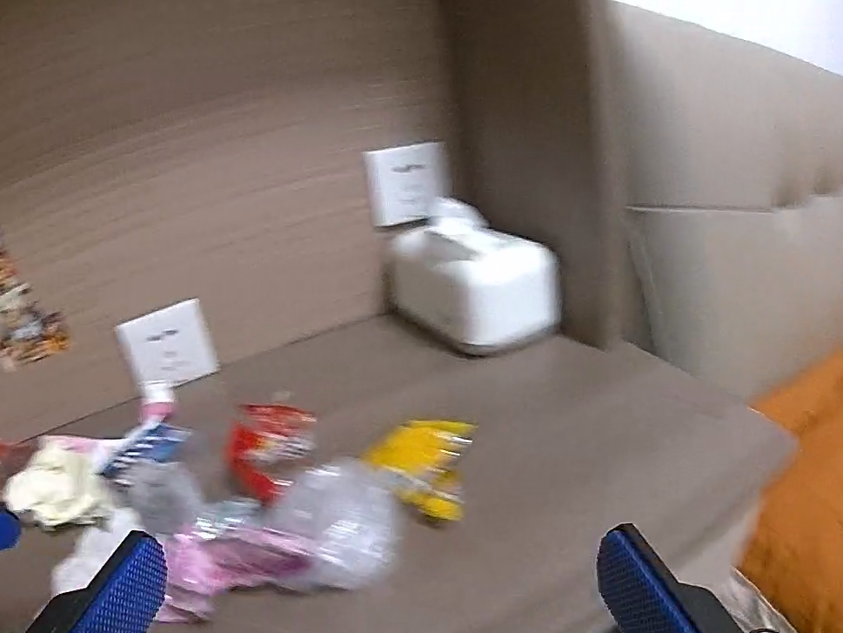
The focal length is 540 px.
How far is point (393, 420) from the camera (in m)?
0.429
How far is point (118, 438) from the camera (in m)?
0.476
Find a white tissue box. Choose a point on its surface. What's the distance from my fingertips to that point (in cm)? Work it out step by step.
Where the fingertips would meet: pixel (383, 536), depth ≈ 12.9 cm
White tissue box: pixel (485, 290), depth ≈ 45.7 cm
Forward = object depth − fingertip depth = 45.7 − 12.9 = 32.8 cm
Right of the fingertips ≈ 9.3 cm
Down from the fingertips ≈ -12.3 cm
Total distance = √(forward² + right² + down²) = √(32.8² + 9.3² + (-12.3)²) = 36.2 cm
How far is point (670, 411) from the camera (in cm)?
37.4
